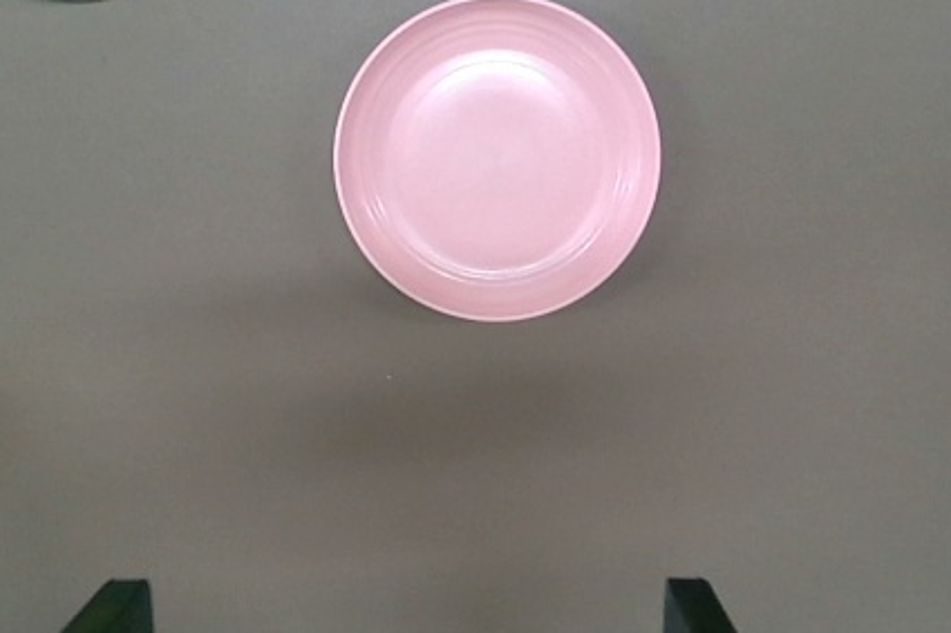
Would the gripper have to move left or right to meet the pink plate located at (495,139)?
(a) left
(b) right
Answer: (b)
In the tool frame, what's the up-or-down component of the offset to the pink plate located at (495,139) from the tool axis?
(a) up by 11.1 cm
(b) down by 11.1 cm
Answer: (a)
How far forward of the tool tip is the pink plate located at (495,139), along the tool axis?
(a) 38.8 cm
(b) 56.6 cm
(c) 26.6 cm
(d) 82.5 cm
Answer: (a)
